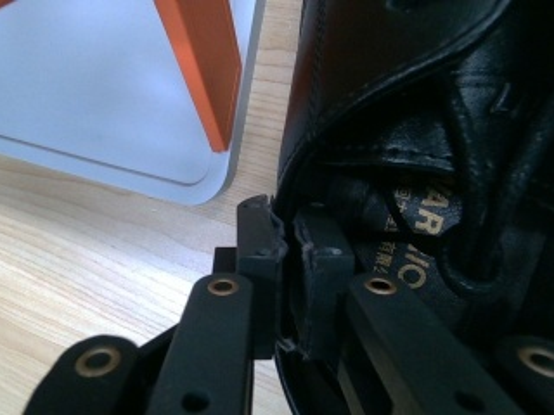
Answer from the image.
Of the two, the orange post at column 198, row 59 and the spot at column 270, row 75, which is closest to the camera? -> The orange post at column 198, row 59.
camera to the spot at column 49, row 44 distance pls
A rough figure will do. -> Roughly 188 mm.
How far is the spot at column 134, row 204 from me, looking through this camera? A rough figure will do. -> Roughly 203 mm.
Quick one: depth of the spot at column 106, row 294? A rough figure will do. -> Roughly 221 mm.
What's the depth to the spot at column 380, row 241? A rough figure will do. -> Roughly 145 mm.
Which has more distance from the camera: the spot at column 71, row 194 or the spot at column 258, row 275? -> The spot at column 71, row 194.
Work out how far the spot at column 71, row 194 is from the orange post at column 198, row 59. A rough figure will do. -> Roughly 140 mm.
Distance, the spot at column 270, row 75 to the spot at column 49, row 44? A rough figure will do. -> Roughly 121 mm.
